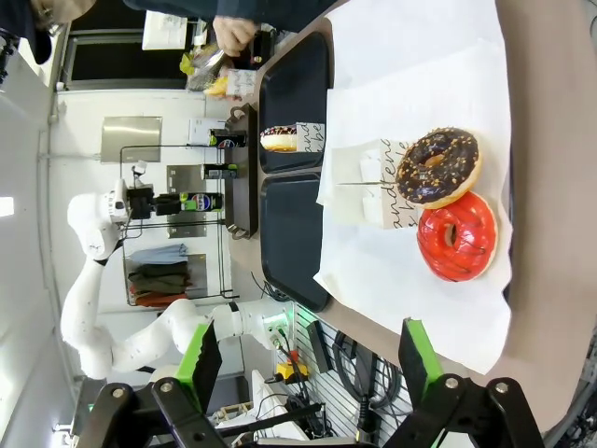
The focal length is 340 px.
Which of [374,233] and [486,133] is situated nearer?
[486,133]

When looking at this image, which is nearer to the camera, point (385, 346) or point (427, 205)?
point (427, 205)

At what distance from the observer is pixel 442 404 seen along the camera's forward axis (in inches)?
3.05

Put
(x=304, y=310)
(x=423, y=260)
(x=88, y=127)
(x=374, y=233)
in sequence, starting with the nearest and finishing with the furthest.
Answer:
1. (x=423, y=260)
2. (x=374, y=233)
3. (x=304, y=310)
4. (x=88, y=127)

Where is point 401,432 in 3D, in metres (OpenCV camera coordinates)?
(0.025, 0.050, 0.070)

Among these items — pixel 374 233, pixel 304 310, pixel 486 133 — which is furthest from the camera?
pixel 304 310

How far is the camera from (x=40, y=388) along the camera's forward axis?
7.938 ft

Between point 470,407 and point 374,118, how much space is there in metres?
0.405

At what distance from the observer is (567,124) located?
0.711ft

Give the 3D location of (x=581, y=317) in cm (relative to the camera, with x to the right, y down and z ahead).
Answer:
(24.7, 7.6, 21.3)

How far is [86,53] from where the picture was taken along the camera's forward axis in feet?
10.014

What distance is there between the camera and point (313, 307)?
2.139 ft

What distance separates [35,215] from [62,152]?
30.62 inches

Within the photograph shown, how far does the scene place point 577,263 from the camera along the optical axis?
21.9cm

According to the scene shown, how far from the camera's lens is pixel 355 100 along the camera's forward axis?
1.494 ft

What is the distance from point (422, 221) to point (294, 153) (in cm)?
41.5

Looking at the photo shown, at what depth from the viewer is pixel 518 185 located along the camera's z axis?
272 mm

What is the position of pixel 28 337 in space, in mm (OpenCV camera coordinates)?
(-2639, 1039, 2412)

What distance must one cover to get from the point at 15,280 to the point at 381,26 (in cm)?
345.8

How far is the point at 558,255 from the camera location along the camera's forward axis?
0.238 metres

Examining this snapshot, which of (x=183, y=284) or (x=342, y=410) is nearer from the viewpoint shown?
(x=342, y=410)

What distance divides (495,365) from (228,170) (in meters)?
0.936

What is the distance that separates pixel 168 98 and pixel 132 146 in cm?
68.0
